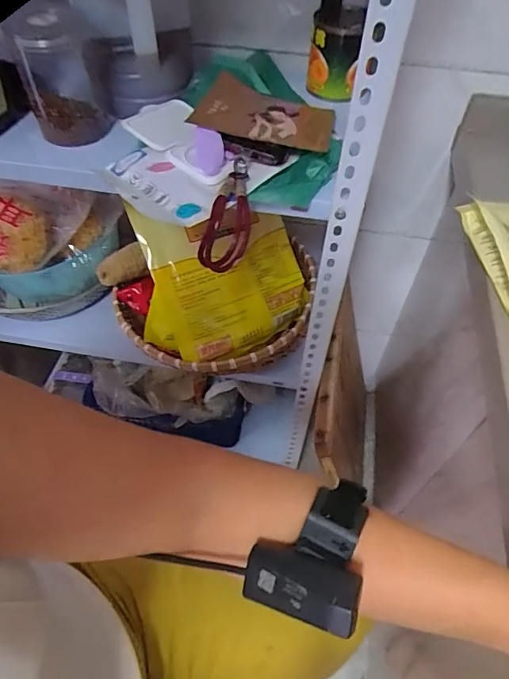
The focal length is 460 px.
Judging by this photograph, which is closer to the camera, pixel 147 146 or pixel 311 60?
pixel 147 146

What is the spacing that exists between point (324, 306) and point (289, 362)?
0.582 ft

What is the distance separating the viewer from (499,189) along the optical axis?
0.751 meters

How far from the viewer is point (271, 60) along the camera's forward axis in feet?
2.131

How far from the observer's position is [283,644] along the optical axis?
497 mm

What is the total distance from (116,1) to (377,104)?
1.018 ft

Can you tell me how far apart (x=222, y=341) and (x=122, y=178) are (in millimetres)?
299

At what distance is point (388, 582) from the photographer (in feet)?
0.970

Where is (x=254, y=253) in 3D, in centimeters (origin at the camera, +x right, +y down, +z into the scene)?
(0.1, -14.0, 74.7)

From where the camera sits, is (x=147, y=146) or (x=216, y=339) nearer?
(x=147, y=146)

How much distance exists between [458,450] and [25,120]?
66.4 centimetres

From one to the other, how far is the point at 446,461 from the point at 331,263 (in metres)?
0.302

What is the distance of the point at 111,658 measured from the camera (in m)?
0.392

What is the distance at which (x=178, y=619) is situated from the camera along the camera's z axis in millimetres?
472

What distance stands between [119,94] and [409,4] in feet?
1.200

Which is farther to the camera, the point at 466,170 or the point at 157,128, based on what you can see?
the point at 466,170

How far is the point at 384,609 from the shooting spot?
30.1 centimetres

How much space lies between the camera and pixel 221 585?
478mm

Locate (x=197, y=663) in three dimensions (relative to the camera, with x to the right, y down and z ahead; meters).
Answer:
(-0.058, 0.333, 0.472)

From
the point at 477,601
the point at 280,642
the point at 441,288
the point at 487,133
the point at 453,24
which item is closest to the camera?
the point at 477,601

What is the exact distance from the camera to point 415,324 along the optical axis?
101.9cm

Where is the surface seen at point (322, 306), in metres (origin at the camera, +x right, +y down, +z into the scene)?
(0.093, -0.045, 0.626)

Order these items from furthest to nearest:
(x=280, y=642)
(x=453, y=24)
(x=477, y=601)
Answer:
(x=453, y=24) → (x=280, y=642) → (x=477, y=601)
